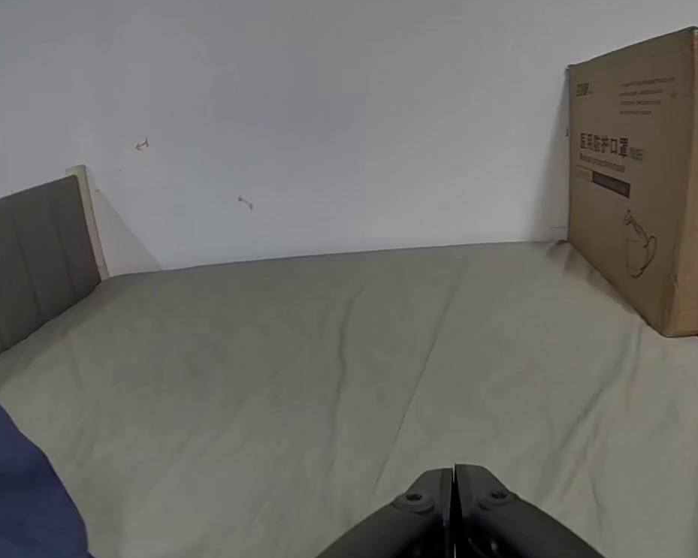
Prompt: Tell me how far into the scene the surface at x=672, y=134 sits, measured from the camera. Roughly is fine.
Response: 0.50 meters.

Prompt: Relative to the surface at x=484, y=297, how far back does the surface at x=518, y=124 sit? Roughly is fine.
Response: 0.23 meters.

Prompt: farther from camera: the surface at x=342, y=22 than the surface at x=564, y=486?
Response: Yes.

Prompt: The surface at x=202, y=4 is how far from the camera? Roughly is fine.
Response: 1.05 meters.

